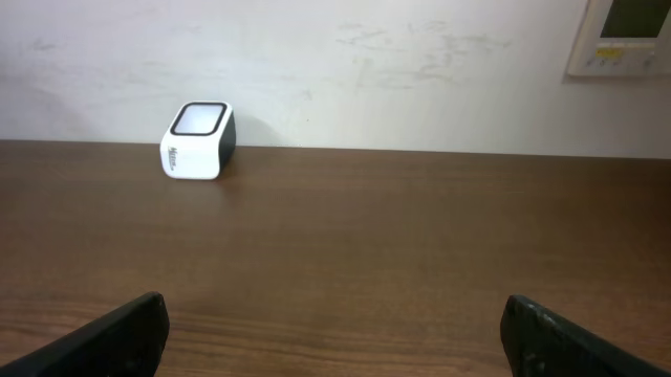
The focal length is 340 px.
Find a wall panel and give the pixel.
(627, 38)
Measure the straight-line distance from the point at (98, 298) to the point at (170, 265). Tell me briefly.
6.8 cm or so.
